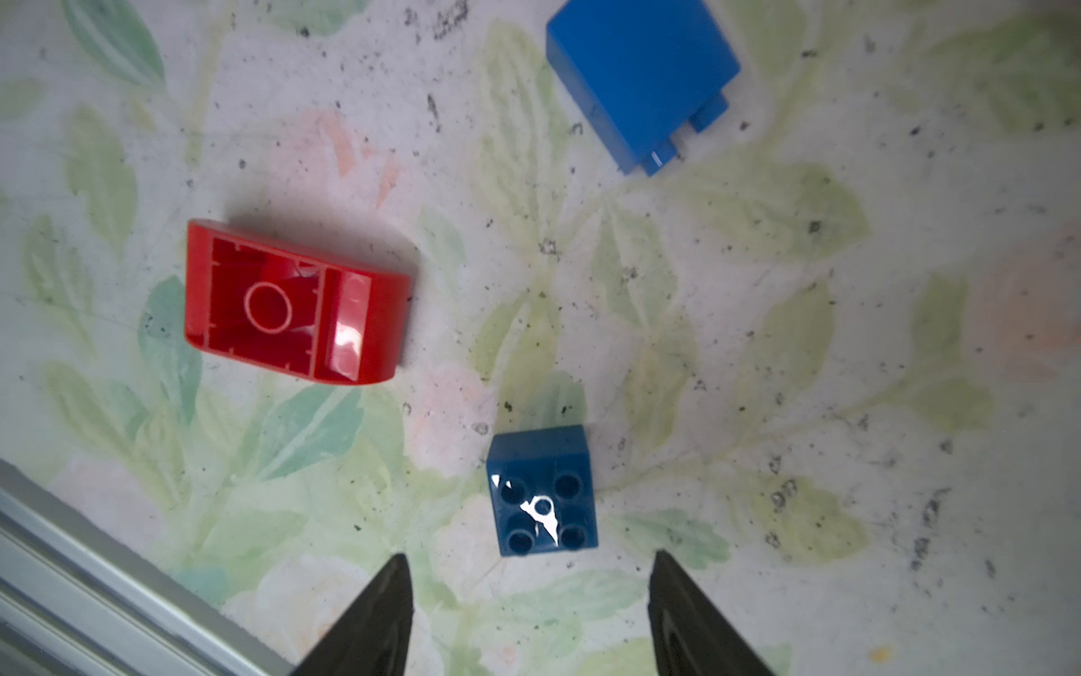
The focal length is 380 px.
the small blue brick @ 543,492 compared to the larger blue brick @ 640,77, nearer: The larger blue brick
the small blue brick @ 543,492 grip opening: 32mm
the upside-down red brick @ 295,303 aperture needed: 36mm
